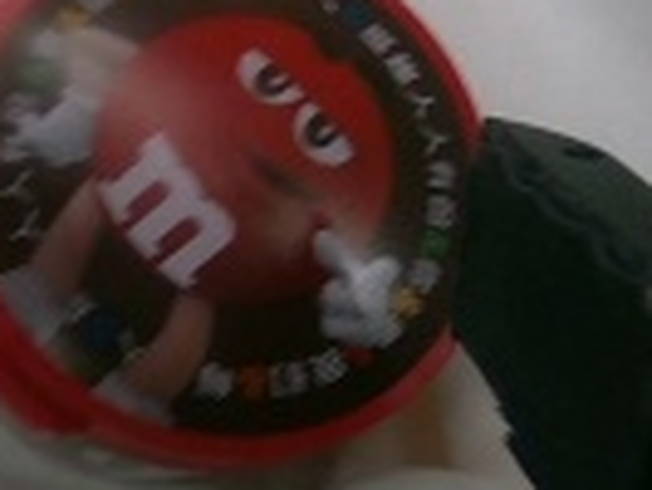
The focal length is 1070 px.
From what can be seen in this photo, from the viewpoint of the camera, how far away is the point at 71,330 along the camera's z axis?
4.46 inches

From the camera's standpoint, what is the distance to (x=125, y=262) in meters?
0.118

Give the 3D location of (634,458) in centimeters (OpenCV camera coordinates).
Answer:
(2.0, 1.4, 8.0)

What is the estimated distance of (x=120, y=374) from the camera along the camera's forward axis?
0.117m

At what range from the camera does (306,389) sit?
0.403 feet

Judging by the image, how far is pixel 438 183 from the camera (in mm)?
123

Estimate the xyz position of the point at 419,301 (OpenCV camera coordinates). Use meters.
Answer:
(0.009, 0.006, 0.116)

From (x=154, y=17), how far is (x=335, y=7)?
0.068 feet

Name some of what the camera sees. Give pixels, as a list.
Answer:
- round red candy tin (213, 188)

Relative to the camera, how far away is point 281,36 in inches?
5.08

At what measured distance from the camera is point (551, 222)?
0.294ft

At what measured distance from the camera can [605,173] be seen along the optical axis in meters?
0.095
